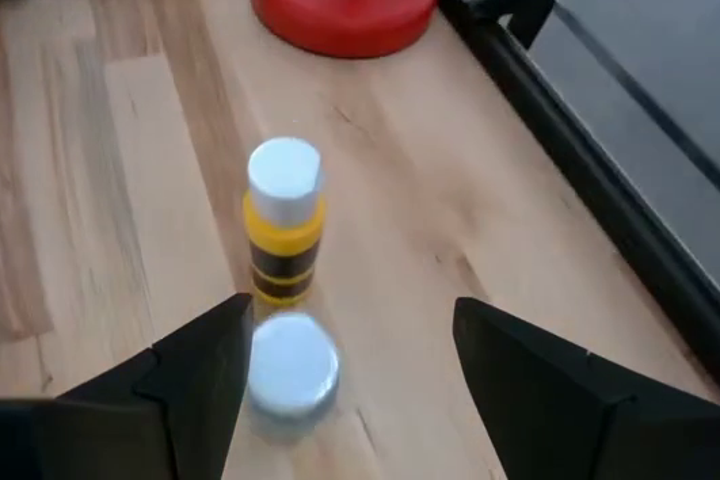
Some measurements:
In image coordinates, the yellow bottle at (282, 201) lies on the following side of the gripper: left.
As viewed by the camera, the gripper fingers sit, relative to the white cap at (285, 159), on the right.
